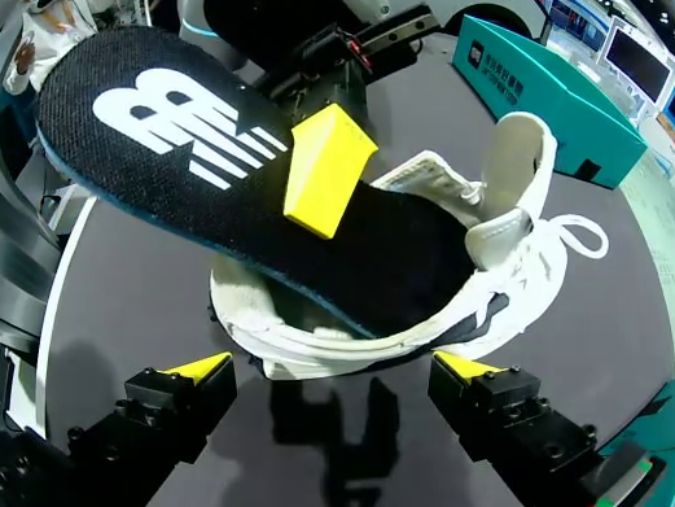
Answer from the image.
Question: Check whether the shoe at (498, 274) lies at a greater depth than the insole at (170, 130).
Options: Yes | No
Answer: Yes

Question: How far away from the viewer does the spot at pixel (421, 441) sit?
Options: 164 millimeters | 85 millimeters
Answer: 164 millimeters

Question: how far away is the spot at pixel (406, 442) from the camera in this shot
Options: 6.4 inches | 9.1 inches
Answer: 6.4 inches

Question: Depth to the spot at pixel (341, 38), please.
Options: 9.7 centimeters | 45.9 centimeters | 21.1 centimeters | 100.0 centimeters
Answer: 9.7 centimeters

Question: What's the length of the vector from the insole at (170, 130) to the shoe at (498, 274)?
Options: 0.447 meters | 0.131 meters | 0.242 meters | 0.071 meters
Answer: 0.131 meters

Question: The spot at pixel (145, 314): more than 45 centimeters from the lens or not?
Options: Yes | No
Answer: No

